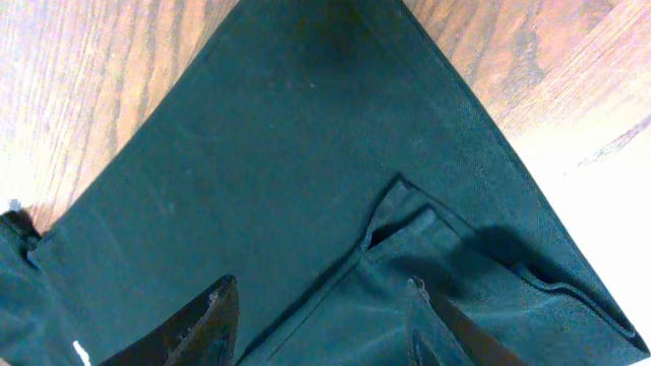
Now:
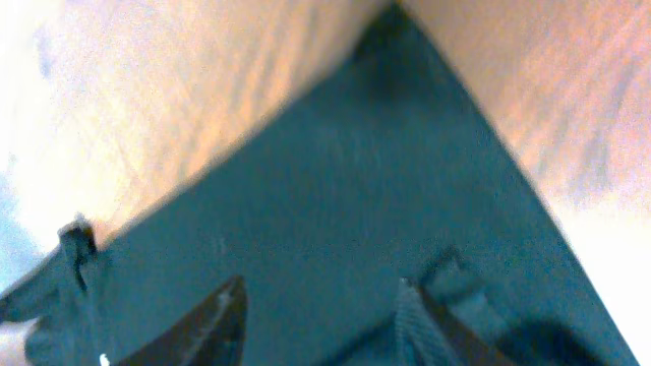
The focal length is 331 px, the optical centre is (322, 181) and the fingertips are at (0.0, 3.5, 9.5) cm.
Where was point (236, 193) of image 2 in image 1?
[175, 152]
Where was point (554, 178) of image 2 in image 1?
[487, 76]
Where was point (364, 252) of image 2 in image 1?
[313, 189]
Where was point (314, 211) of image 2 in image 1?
[258, 156]
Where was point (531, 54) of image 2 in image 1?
out of view
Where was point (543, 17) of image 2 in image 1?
out of view
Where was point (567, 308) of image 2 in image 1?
[515, 214]
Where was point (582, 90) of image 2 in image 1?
out of view
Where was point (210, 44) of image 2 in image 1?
out of view
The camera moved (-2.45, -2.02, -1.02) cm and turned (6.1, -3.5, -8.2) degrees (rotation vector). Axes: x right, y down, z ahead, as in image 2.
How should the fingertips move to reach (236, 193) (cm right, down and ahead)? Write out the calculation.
Match in image 1: (175, 152)
Lens distortion: small
With the camera's turn undone = (175, 152) rotated by (-6.1, 3.5, 8.2) degrees = (202, 169)
Parallax in x = 202 − 236 = -34 px
Pixels from centre = 202 − 322 = -120 px
Depth = (focal length × move right − pixels from centre × move ahead) ÷ parallax = (331 × (-2.45) − (-120) × (-1.02)) ÷ (-34) = (-810.95 − 122.4) ÷ (-34) = -933.35 ÷ (-34) = 27.5 cm
Right of the camera = (x − centre x) × depth ÷ focal length = (236 − 322) × 27.5 ÷ 331 = -7.1 cm
Down from the camera = (y − centre y) × depth ÷ focal length = (193 − 181) × 27.5 ÷ 331 = 1.0 cm
Offset = (right, down, depth) − fingertips = (-7.1, 1.0, 27.5) − (0.0, 3.5, 9.5) = (-7.1, -2.5, 18.0) cm
Between the fingers? no
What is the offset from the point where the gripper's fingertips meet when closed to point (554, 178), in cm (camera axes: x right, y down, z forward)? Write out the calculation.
Match in image 1: (487, 76)
Lens distortion: small
With the camera's turn undone = (487, 76) rotated by (-6.1, 3.5, 8.2) degrees = (520, 137)
Parallax in y = 137 − 178 = -41 px
Pixels from centre = 137 − 181 = -44 px
Depth = (focal length × move down − pixels from centre × move ahead) ÷ parallax = (331 × (-2.02) − (-44) × (-1.02)) ÷ (-41) = (-668.62 − 44.88) ÷ (-41) = -713.5 ÷ (-41) = 17.4 cm
Right of the camera ≈ 12.4 cm
Down from the camera ≈ -0.2 cm
Offset = (right, down, depth) − fingertips = (12.4, -0.2, 17.4) − (0.0, 3.5, 9.5) = (12.4, -3.7, 7.9) cm
Between the fingers? no
